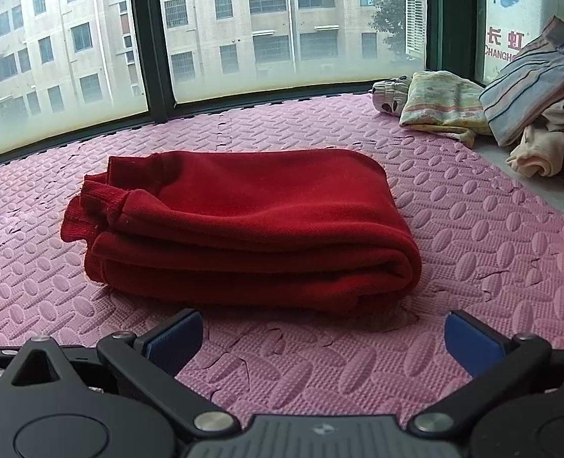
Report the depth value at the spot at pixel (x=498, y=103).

43.6cm

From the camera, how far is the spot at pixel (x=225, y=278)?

23.6cm

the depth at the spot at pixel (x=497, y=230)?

27.8cm

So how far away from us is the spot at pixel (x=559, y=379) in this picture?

6.9cm

